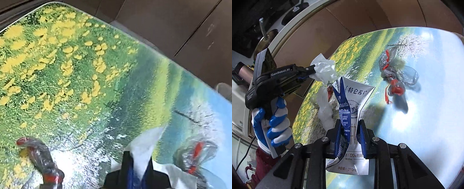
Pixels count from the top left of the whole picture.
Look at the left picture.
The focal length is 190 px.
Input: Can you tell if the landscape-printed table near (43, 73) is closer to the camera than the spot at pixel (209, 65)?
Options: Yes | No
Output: Yes
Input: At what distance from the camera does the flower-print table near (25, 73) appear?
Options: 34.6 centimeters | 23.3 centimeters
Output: 23.3 centimeters
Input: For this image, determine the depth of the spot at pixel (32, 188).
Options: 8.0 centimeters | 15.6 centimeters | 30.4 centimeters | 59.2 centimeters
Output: 15.6 centimeters
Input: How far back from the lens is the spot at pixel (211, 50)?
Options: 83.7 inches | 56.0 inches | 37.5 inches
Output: 37.5 inches
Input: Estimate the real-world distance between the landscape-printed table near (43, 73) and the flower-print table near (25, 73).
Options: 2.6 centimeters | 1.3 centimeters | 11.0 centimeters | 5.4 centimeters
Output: 2.6 centimeters
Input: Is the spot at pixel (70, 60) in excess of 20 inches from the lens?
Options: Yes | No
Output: No
